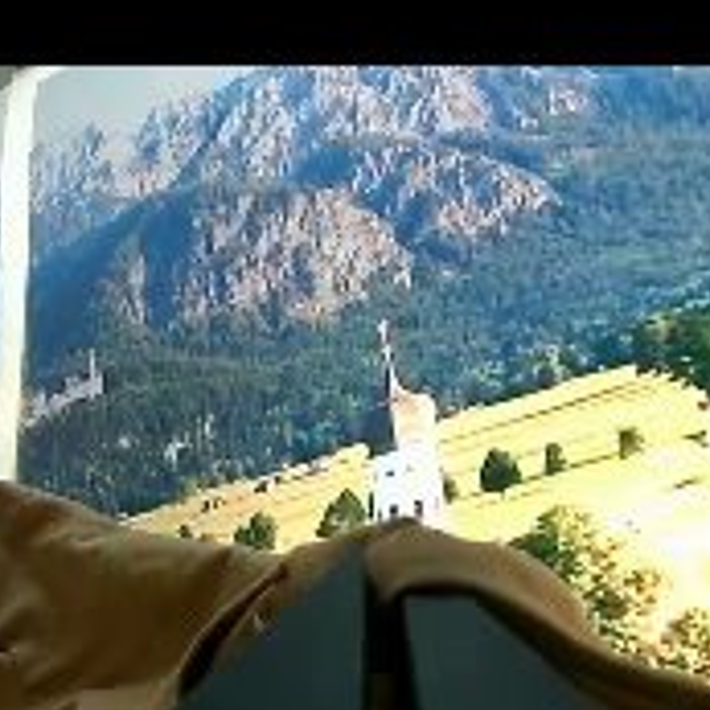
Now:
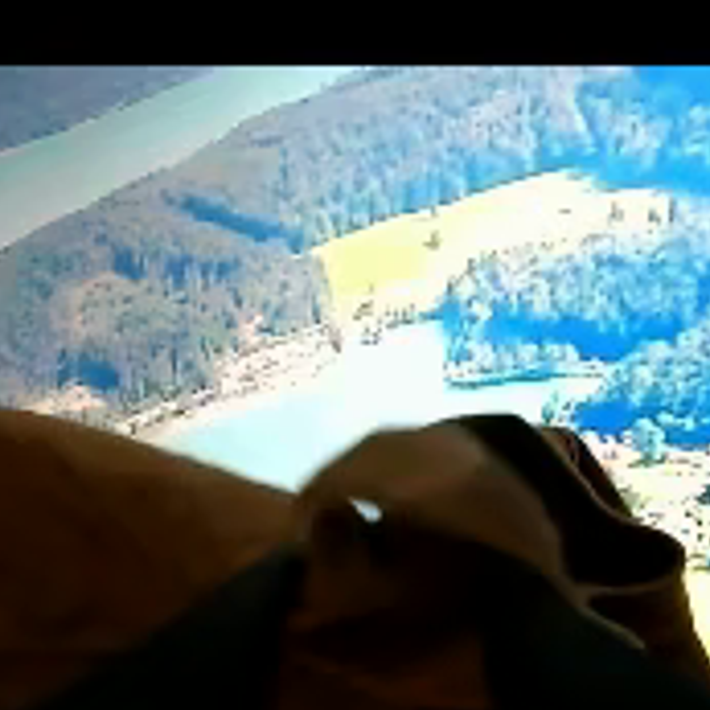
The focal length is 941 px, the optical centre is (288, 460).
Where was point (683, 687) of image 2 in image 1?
on the gripper
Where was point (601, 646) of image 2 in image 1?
on the gripper
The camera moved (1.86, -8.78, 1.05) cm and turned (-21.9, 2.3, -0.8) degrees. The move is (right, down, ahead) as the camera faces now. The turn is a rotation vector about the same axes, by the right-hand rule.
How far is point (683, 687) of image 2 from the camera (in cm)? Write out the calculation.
Match in image 1: it moves with the camera, so can't triangulate
Depth by eye ≈ 11.0 cm
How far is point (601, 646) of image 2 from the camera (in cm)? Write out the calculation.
Match in image 1: it moves with the camera, so can't triangulate
Depth by eye ≈ 12.1 cm
